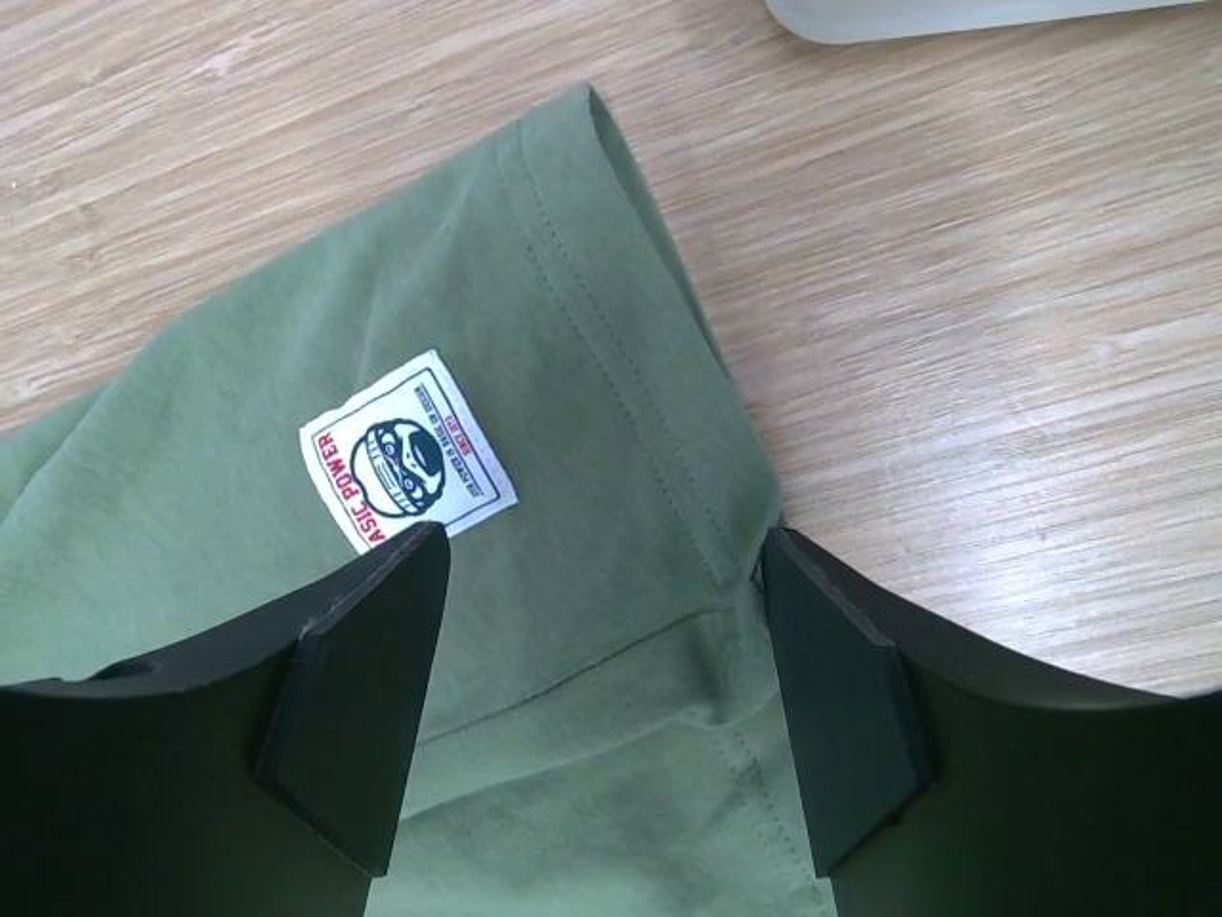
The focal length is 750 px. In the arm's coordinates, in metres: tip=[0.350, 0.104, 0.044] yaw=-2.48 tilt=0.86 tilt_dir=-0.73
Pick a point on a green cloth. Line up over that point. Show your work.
Green cloth: pixel (604, 772)
Going straight down, the gripper lands at: (615, 537)
Error right in the picture ≈ -0.004 m
Error up in the picture ≈ -0.058 m
Picture right, in the arm's axes = (cos(yaw), sin(yaw)) = (cos(-2.48), sin(-2.48)) = (-0.789, -0.614)
Picture up, in the arm's axes = (-sin(yaw), cos(yaw)) = (0.614, -0.789)
Move = error right * picture right + error up * picture up = -0.004 * (-0.789, -0.614) + (-0.058) * (0.614, -0.789) = (-0.032, 0.048) m
New position = tip + move = (0.350, 0.104) + (-0.032, 0.048) = (0.318, 0.152) m
Length of the move = sqrt((-0.032)^2 + 0.048^2) = 0.058 m
Already lined up (within 0.02 m)? 0.058 >= 0.02, so no
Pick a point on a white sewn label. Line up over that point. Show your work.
White sewn label: pixel (401, 457)
Going straight down, the gripper lands at: (615, 537)
Error right in the picture ≈ -0.048 m
Error up in the picture ≈ 0.017 m
Picture right, in the arm's axes = (cos(yaw), sin(yaw)) = (cos(-2.48), sin(-2.48)) = (-0.789, -0.614)
Picture up, in the arm's axes = (-sin(yaw), cos(yaw)) = (0.614, -0.789)
Move = error right * picture right + error up * picture up = -0.048 * (-0.789, -0.614) + 0.017 * (0.614, -0.789) = (0.048, 0.016) m
New position = tip + move = (0.350, 0.104) + (0.048, 0.016) = (0.398, 0.120) m
Length of the move = sqrt(0.048^2 + 0.016^2) = 0.051 m
Already lined up (within 0.02 m)? 0.051 >= 0.02, so no
